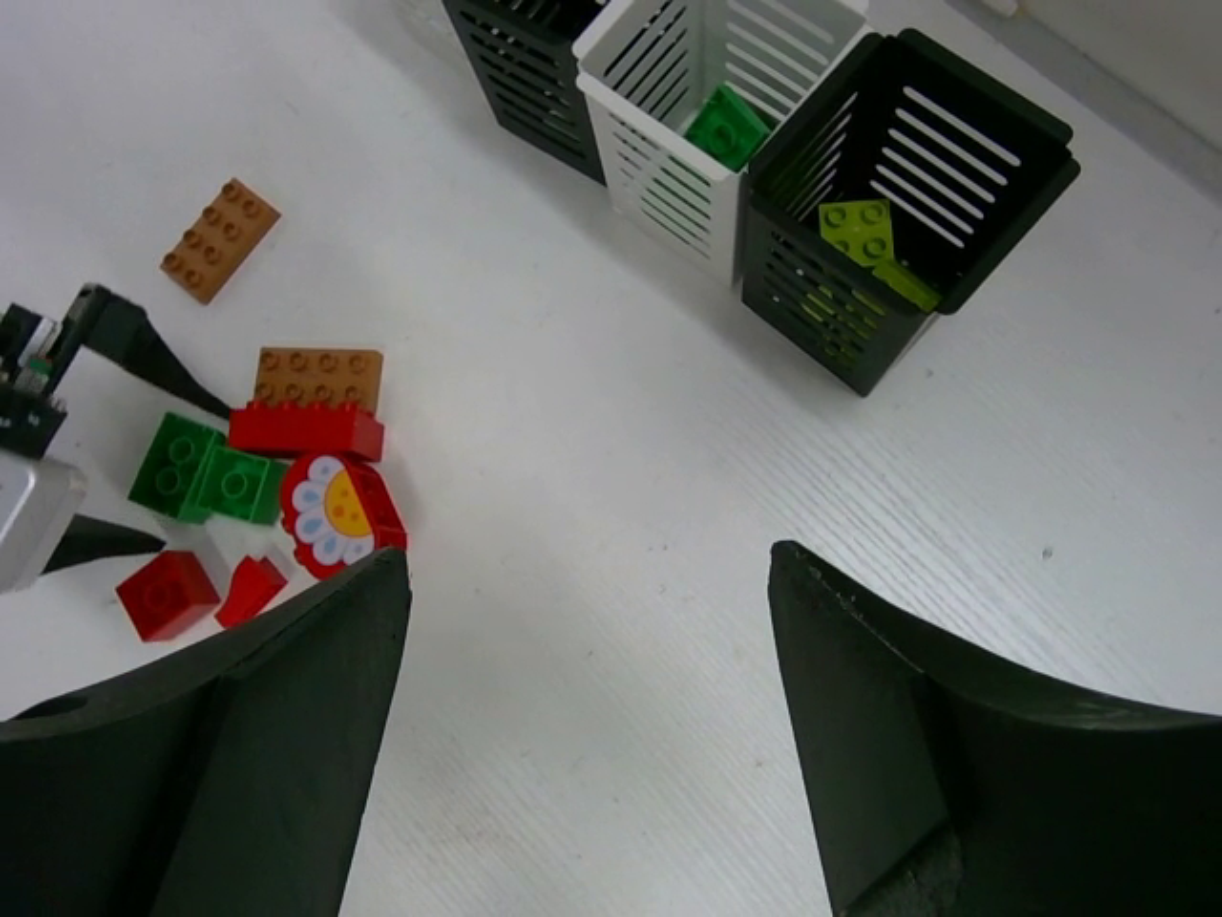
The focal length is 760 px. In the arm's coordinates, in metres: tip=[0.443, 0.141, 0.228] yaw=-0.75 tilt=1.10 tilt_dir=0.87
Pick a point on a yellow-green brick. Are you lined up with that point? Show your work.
Yellow-green brick: at (860, 226)
Spot straight below the gripper: (654, 602)
Gap right in the picture ≈ 0.098 m
Gap up in the picture ≈ 0.161 m
Picture right, in the arm's axes = (cos(yaw), sin(yaw)) = (cos(-0.75), sin(-0.75)) = (0.732, -0.682)
Picture up, in the arm's axes = (-sin(yaw), cos(yaw)) = (0.682, 0.732)
Move = gap right · picture right + gap up · picture up = 0.098 · (0.732, -0.682) + 0.161 · (0.682, 0.732) = (0.182, 0.051) m
Target = tip + move = (0.443, 0.141) + (0.182, 0.051) = (0.625, 0.192) m
Distance to move = √(0.182² + 0.051²) = 0.189 m
Lined up (within 0.02 m)? 0.189 ≥ 0.02, so no
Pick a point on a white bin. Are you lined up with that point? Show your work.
White bin: at (669, 182)
Spot straight below the gripper: (654, 602)
Gap right in the picture ≈ 0.015 m
Gap up in the picture ≈ 0.160 m
Picture right, in the arm's axes = (cos(yaw), sin(yaw)) = (cos(-0.75), sin(-0.75)) = (0.732, -0.682)
Picture up, in the arm's axes = (-sin(yaw), cos(yaw)) = (0.682, 0.732)
Move = gap right · picture right + gap up · picture up = 0.015 · (0.732, -0.682) + 0.160 · (0.682, 0.732) = (0.120, 0.107) m
Target = tip + move = (0.443, 0.141) + (0.120, 0.107) = (0.563, 0.248) m
Distance to move = √(0.120² + 0.107²) = 0.161 m
Lined up (within 0.02 m)? 0.161 ≥ 0.02, so no
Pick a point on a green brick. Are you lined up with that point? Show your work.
Green brick: at (722, 125)
Spot straight below the gripper: (654, 602)
Gap right in the picture ≈ 0.039 m
Gap up in the picture ≈ 0.203 m
Picture right, in the arm's axes = (cos(yaw), sin(yaw)) = (cos(-0.75), sin(-0.75)) = (0.732, -0.682)
Picture up, in the arm's axes = (-sin(yaw), cos(yaw)) = (0.682, 0.732)
Move = gap right · picture right + gap up · picture up = 0.039 · (0.732, -0.682) + 0.203 · (0.682, 0.732) = (0.167, 0.122) m
Target = tip + move = (0.443, 0.141) + (0.167, 0.122) = (0.610, 0.263) m
Distance to move = √(0.167² + 0.122²) = 0.207 m
Lined up (within 0.02 m)? 0.207 ≥ 0.02, so no
